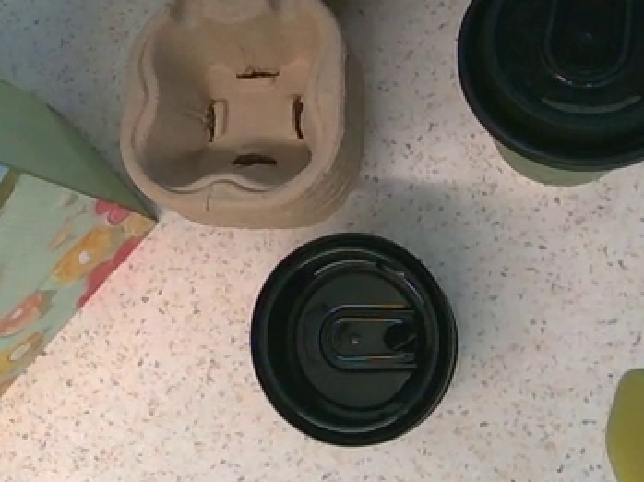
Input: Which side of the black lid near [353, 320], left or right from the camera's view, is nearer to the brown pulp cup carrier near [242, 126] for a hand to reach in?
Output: Left
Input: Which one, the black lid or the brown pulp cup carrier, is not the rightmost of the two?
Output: The brown pulp cup carrier
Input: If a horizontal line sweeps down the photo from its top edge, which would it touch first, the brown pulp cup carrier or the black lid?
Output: The brown pulp cup carrier
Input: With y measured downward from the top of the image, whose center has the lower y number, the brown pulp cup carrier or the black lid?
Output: The brown pulp cup carrier
